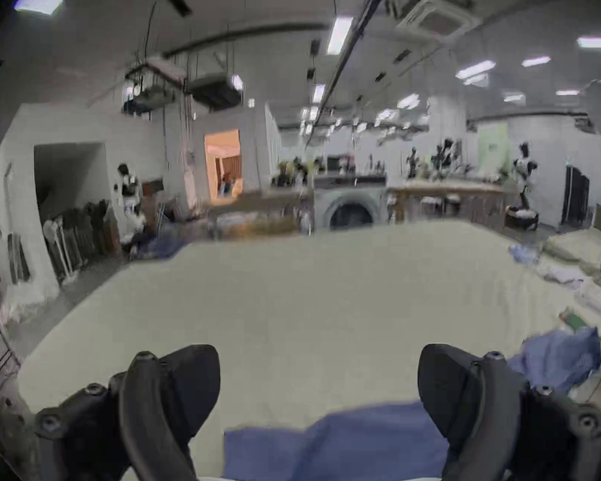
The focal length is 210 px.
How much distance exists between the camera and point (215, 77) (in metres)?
3.88

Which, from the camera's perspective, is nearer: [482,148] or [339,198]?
[339,198]

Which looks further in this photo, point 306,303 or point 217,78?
point 217,78

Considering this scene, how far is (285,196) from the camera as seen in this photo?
1605 millimetres

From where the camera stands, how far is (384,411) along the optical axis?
0.23 metres

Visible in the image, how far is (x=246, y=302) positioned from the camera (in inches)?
21.64

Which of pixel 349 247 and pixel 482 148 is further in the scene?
pixel 482 148

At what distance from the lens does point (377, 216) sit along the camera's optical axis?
5.243ft

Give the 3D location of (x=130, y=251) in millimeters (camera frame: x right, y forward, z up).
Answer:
(-2897, 2886, -162)

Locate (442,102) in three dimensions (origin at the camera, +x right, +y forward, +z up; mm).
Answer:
(4294, 4677, 4368)

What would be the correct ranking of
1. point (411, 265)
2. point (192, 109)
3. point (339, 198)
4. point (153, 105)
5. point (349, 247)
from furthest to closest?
point (192, 109)
point (153, 105)
point (339, 198)
point (349, 247)
point (411, 265)

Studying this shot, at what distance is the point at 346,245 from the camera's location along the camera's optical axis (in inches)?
36.18

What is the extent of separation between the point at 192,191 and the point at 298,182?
4.33 metres

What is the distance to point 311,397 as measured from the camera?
0.889ft

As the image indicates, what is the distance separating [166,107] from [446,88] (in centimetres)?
844.0

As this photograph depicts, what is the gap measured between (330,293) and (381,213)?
122.3 cm

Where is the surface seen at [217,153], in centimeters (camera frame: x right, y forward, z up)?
(-260.8, 597.3, 269.7)

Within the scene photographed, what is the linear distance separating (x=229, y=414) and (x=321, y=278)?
0.46 metres

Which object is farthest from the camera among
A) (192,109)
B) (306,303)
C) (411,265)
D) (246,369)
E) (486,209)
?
(192,109)

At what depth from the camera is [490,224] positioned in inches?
112.26

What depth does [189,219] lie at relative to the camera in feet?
17.77

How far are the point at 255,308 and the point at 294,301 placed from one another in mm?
103

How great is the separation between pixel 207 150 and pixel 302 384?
276.66 inches
